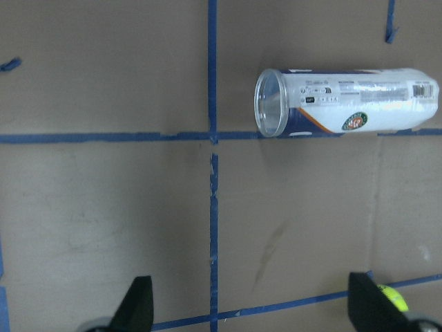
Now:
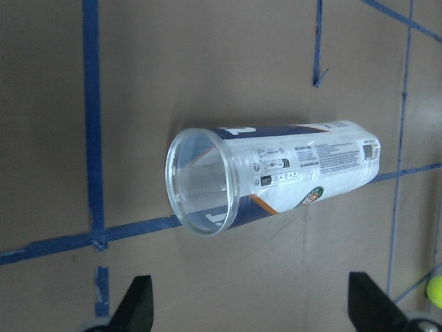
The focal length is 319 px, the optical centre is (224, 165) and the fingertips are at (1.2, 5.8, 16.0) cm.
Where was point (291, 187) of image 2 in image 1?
[333, 107]
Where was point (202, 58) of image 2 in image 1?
[284, 23]
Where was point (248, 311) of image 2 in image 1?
[315, 214]
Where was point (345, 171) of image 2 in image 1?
[389, 103]
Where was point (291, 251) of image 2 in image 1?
[358, 178]
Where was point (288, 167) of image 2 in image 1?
[329, 93]
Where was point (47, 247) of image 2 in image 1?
[186, 136]
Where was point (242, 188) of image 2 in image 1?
[290, 103]
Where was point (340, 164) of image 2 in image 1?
[383, 97]
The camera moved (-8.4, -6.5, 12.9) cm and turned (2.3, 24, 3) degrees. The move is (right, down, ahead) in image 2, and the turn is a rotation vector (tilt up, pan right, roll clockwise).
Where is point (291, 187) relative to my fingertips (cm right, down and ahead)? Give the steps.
Match in image 1: (333, 107)
Lens distortion: small
Corrected for the turn = (333, 107) rotated by (-2.3, -24, -3) degrees = (192, 121)
Disparity in x = 192 − 291 = -99 px
Pixels from centre = 192 − 224 = -32 px
Depth = (focal length × move right − pixels from centre × move ahead) / disparity = (319 × (-8.4) − (-32) × 12.9) / (-99) = (-2679.6 − (-412.8)) / (-99) = -2266.8 / (-99) = 22.9 cm
Right of the camera = (x − centre x) × depth / focal length = (291 − 224) × 22.9 / 319 = 4.8 cm
Down from the camera = (y − centre y) × depth / focal length = (187 − 165) × 22.9 / 319 = 1.6 cm
From the fingertips = (right, down, depth) − fingertips = (4.8, 1.6, 22.9) − (1.2, 5.8, 16.0) = (3.6, -4.2, 6.9) cm
Would closing now pinch that exact spot? no
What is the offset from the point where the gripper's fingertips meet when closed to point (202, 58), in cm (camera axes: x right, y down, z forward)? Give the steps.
Match in image 1: (284, 23)
Lens distortion: small
Corrected for the turn = (284, 23) rotated by (-2.3, -24, -3) degrees = (141, 37)
Disparity in x = 141 − 202 = -61 px
Pixels from centre = 141 − 224 = -83 px
Depth = (focal length × move right − pixels from centre × move ahead) / disparity = (319 × (-8.4) − (-83) × 12.9) / (-61) = (-2679.6 − (-1070.7)) / (-61) = -1608.9 / (-61) = 26.4 cm
Right of the camera = (x − centre x) × depth / focal length = (202 − 224) × 26.4 / 319 = -1.8 cm
Down from the camera = (y − centre y) × depth / focal length = (58 − 165) × 26.4 / 319 = -8.9 cm
From the fingertips = (right, down, depth) − fingertips = (-1.8, -8.9, 26.4) − (1.2, 5.8, 16.0) = (-3.0, -14.7, 10.4) cm
Would closing now pinch that exact spot? no
